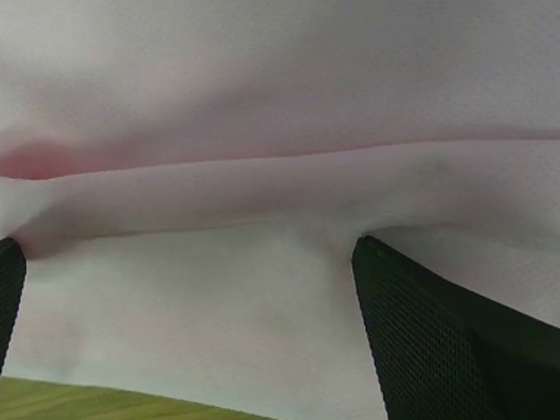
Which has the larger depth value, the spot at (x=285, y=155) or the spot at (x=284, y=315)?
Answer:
The spot at (x=284, y=315).
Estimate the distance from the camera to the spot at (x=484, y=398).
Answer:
3.4 inches.
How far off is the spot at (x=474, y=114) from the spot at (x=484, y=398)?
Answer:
2.5 inches.
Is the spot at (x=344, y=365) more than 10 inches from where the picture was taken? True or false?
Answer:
False.
